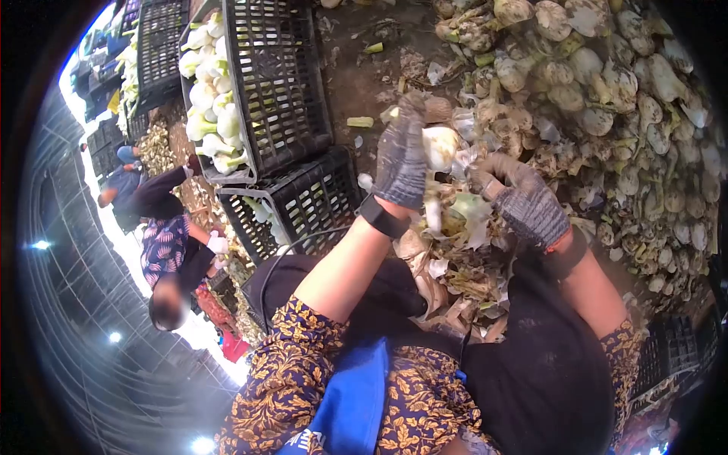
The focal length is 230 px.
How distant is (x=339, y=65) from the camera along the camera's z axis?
1.314ft

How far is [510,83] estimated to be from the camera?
0.753ft

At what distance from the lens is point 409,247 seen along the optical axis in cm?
52.0

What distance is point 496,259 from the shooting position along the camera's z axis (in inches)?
16.32

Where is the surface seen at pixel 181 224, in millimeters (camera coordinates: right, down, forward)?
(-986, -52, 842)

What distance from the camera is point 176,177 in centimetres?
91.7

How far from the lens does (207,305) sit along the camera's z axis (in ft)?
6.377

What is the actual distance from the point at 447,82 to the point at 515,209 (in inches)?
10.84

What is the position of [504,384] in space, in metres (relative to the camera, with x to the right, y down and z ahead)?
(0.112, 0.136, 0.158)

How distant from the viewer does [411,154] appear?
0.202 m

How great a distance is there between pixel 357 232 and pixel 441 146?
124mm

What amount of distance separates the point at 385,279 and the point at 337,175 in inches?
9.36

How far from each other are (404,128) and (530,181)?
136 millimetres

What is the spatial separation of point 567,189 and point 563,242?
8.99 inches

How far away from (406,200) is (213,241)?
114.8 centimetres

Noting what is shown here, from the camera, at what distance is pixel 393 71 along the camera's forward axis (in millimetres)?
363

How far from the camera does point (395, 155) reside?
0.212 meters

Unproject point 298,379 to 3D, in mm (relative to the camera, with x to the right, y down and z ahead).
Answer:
(-76, 133, 177)
